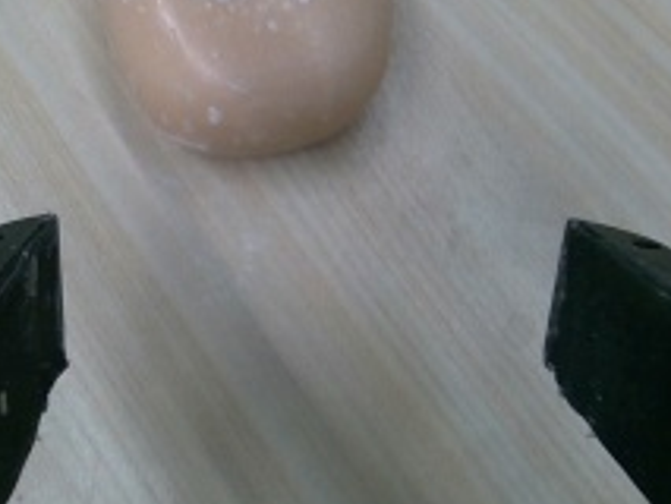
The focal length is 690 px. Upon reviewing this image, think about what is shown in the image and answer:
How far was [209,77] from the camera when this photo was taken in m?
0.12

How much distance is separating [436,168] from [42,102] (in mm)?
85

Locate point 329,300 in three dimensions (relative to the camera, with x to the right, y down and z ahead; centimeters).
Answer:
(-0.2, 1.0, 14.0)

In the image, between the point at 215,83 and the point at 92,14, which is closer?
the point at 215,83

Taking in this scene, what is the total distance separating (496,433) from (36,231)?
97 mm

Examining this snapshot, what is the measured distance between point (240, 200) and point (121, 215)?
25 mm

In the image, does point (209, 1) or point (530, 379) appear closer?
point (209, 1)

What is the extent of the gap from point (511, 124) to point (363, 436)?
71 mm

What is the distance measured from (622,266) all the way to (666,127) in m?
0.08

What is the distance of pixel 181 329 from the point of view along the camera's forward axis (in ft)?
0.45

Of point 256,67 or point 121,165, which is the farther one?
point 121,165

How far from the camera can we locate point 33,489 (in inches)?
5.06

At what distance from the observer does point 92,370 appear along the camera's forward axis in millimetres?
133

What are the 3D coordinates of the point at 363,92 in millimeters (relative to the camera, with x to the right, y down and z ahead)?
(5, -30, 129)

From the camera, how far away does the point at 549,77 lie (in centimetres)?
15.1

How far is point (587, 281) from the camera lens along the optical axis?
9.0 cm

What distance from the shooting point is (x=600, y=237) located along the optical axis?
89mm

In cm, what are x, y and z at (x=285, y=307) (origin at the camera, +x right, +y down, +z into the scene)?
(-1.1, 1.1, 13.9)

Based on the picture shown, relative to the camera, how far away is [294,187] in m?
0.14

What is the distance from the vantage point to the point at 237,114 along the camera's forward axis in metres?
0.12

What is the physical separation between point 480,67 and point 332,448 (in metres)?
0.09
